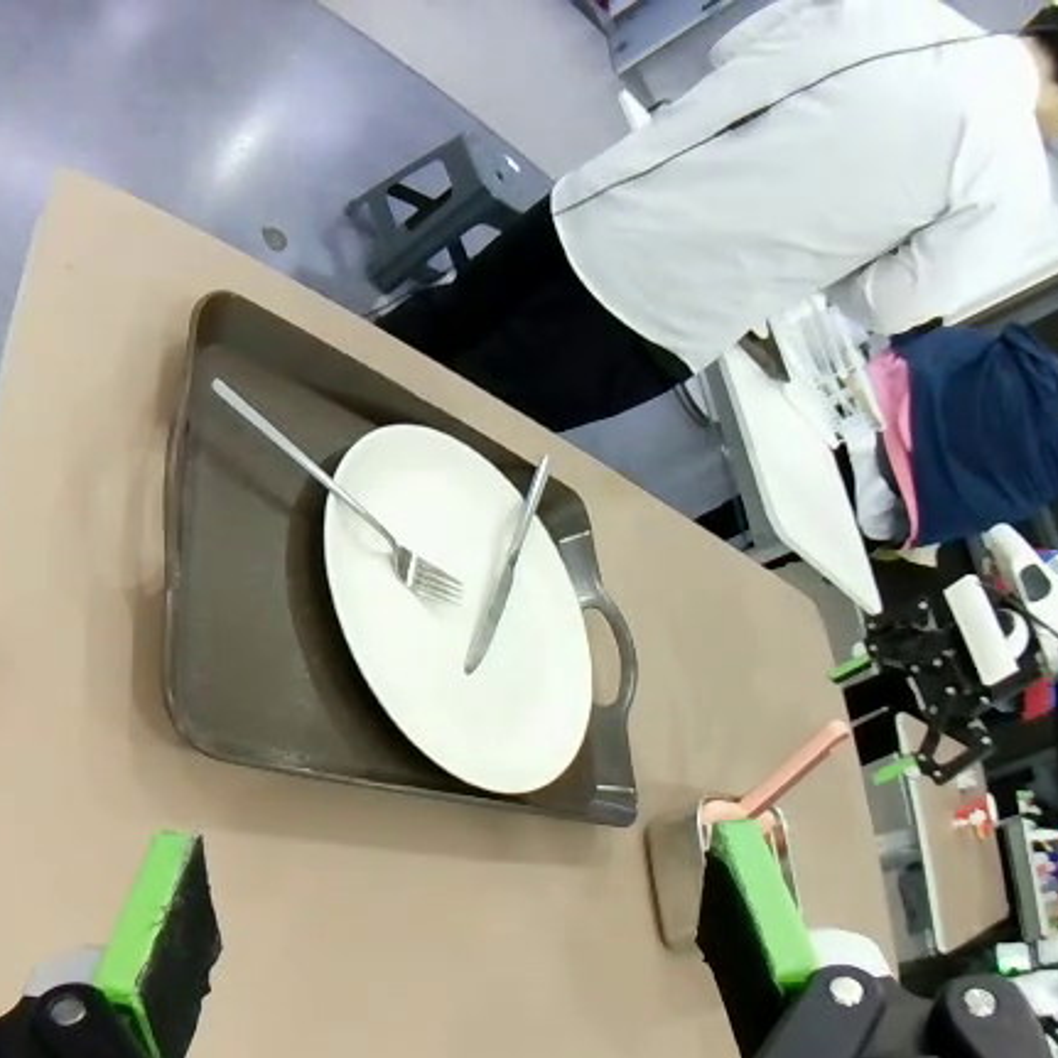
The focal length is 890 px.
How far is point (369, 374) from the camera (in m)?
0.577
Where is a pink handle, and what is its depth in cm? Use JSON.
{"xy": [835, 730], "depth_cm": 66.0}
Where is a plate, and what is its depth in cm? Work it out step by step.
Pixel: (504, 725)
Edge pixels: (375, 431), (540, 787)
Apparent size = sqrt((540 - 375)^2 + (787 - 431)^2) = 392 px
Actual size ≈ 25.2 cm
Distance from the camera = focal length * actual size / apparent size = 890 * 25.2 / 392 = 57.2 cm
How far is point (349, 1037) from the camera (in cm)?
41.2
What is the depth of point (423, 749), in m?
0.495
